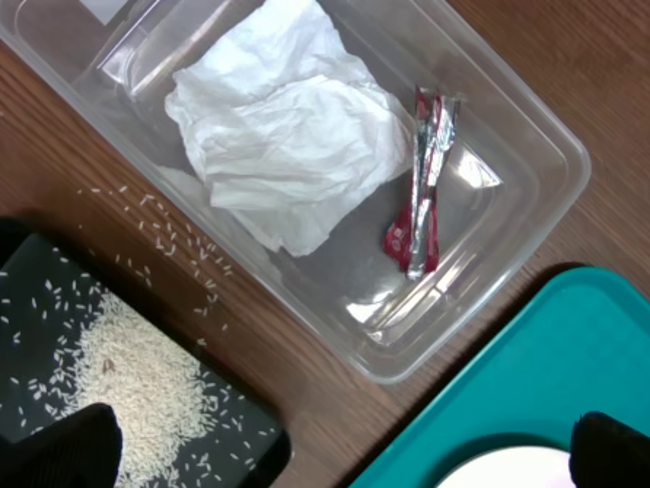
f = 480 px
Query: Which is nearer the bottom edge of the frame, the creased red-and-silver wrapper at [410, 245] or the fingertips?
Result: the fingertips
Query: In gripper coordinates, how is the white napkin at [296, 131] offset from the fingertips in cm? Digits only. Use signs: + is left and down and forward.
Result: [3.7, -1.0, 26.4]
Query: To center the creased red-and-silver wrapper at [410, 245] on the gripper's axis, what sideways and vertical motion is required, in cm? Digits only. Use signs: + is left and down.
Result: [-4.2, 6.3]
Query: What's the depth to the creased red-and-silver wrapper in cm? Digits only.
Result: 33.4
